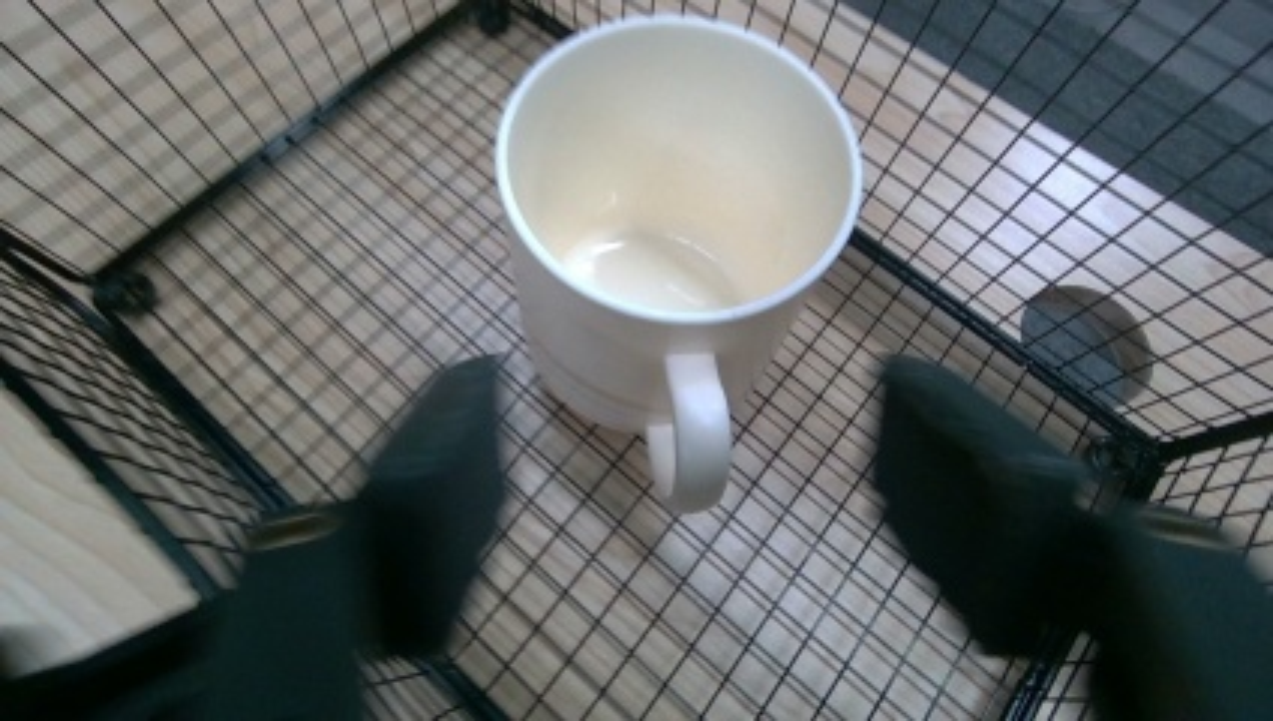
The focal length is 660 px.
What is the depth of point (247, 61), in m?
0.267
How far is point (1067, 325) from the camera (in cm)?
24.2
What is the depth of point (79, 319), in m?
0.210
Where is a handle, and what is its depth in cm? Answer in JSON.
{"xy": [692, 443], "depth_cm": 12.6}
